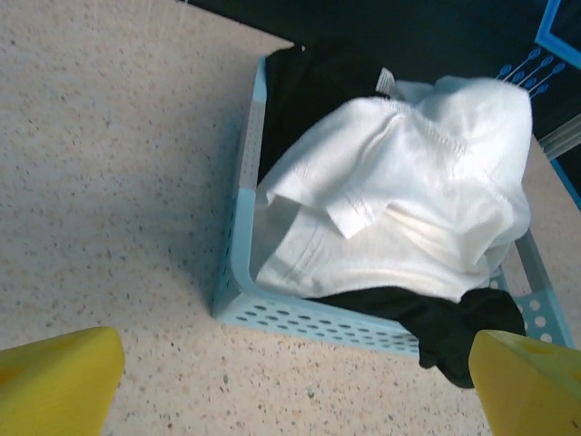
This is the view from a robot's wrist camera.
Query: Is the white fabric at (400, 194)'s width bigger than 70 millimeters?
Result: Yep.
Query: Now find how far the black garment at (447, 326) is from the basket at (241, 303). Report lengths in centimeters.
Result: 12 centimeters.
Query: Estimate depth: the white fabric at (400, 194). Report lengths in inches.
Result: 8 inches.
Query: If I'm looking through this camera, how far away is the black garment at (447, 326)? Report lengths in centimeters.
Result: 21 centimeters.
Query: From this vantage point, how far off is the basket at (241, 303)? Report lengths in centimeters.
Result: 20 centimeters.
